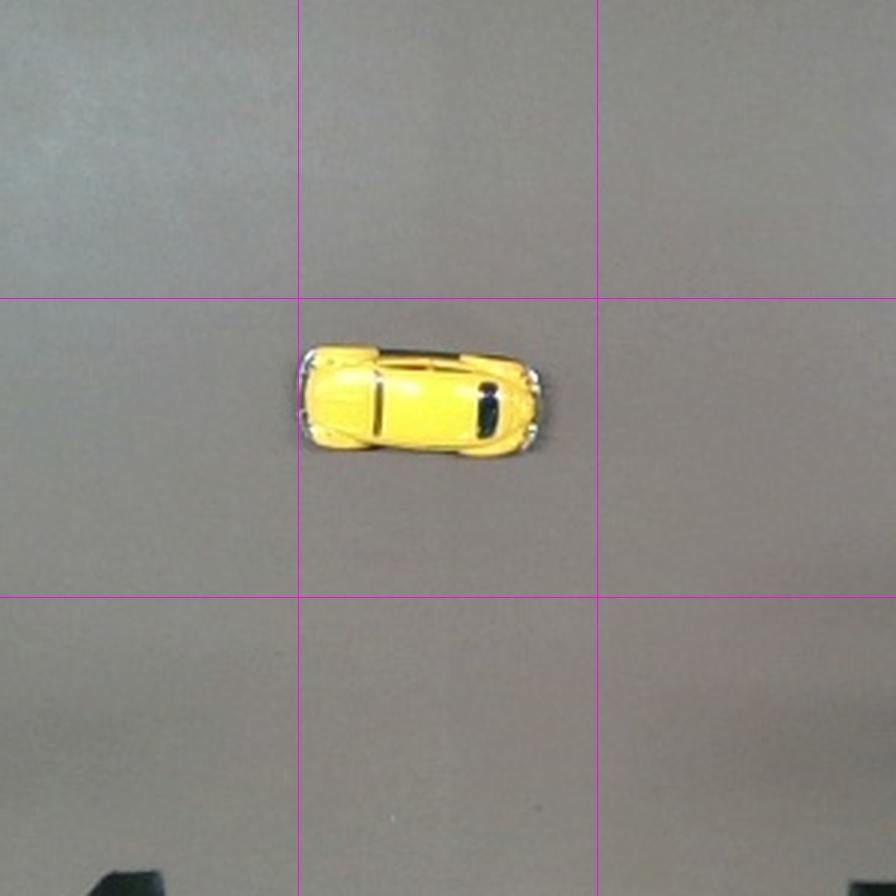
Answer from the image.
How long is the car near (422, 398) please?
Around 4.3 in.
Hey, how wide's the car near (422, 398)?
Around 1.7 in.
